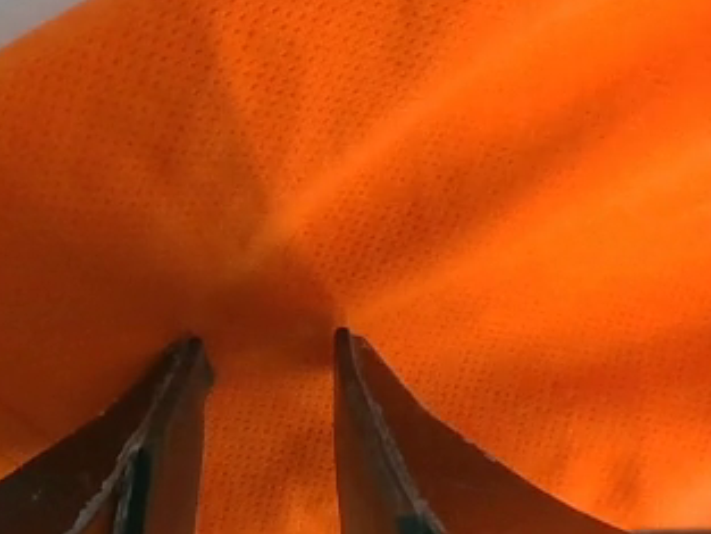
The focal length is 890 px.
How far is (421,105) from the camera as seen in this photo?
12.6cm

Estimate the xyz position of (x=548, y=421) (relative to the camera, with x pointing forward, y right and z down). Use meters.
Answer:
(0.162, 0.034, 0.027)

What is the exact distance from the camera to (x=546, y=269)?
0.148 m

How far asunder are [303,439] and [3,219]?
0.208 ft

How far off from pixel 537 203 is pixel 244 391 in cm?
5.6

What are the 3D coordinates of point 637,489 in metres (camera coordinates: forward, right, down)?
(0.169, 0.051, 0.041)

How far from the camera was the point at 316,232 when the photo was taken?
13.2cm

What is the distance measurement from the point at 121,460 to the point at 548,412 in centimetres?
9.1

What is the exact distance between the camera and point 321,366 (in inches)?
5.84

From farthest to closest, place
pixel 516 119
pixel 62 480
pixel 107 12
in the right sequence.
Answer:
pixel 516 119 > pixel 107 12 > pixel 62 480

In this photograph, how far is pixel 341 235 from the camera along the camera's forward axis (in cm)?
13.4

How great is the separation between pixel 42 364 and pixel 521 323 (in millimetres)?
78

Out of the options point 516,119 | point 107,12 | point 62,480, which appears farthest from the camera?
point 516,119

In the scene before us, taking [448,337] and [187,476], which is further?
[448,337]

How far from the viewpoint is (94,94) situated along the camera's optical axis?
0.114m

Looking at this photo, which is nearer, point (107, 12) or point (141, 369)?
point (107, 12)

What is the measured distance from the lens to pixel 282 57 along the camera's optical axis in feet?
0.384

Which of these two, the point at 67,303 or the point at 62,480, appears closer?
the point at 62,480

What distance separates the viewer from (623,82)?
13.4 centimetres

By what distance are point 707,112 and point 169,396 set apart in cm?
9.1

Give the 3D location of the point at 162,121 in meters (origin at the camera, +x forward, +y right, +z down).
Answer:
(0.118, -0.026, -0.020)

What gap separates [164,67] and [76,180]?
0.78 inches

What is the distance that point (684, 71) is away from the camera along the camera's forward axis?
13.6 centimetres
